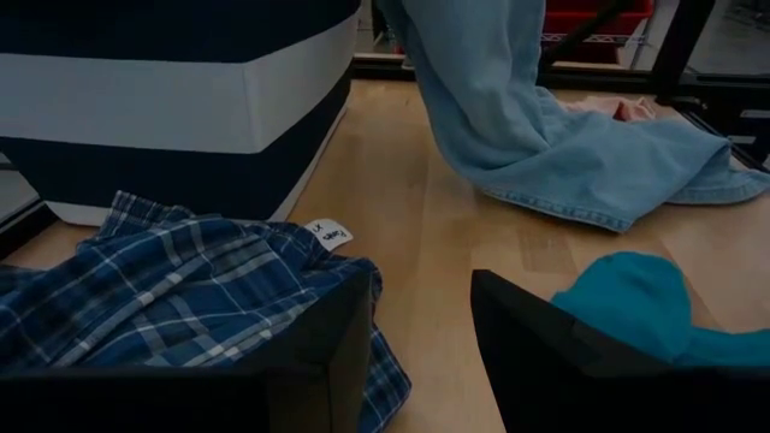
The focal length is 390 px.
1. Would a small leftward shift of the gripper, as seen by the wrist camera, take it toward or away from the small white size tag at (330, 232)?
Toward.
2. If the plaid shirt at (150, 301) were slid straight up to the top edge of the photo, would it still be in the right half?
No.
